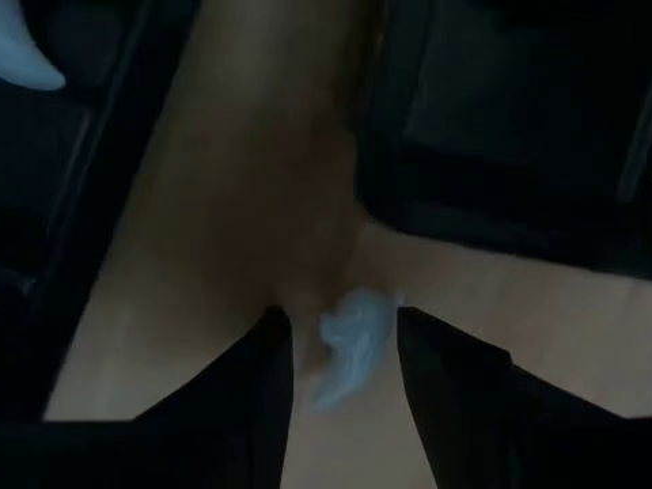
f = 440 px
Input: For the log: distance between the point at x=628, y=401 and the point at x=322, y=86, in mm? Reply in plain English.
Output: A straight line from the point at x=628, y=401 to the point at x=322, y=86 would be 145 millimeters long.
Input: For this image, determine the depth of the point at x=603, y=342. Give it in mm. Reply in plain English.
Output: The range from the camera to the point at x=603, y=342 is 141 millimeters.
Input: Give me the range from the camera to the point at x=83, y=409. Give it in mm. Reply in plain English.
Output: The range from the camera to the point at x=83, y=409 is 101 millimeters.
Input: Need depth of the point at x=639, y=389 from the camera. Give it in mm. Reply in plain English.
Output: Measured from the camera, the point at x=639, y=389 is 150 millimeters away.
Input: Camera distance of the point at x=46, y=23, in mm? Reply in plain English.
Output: The distance between the lens and the point at x=46, y=23 is 79 millimeters.
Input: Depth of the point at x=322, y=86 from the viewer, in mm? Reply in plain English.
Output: In this image, the depth of the point at x=322, y=86 is roughly 99 millimeters.
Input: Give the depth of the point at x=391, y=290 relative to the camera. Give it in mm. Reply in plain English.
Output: The point at x=391, y=290 appears at a camera distance of 116 millimeters.
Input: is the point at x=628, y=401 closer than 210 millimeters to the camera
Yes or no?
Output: yes
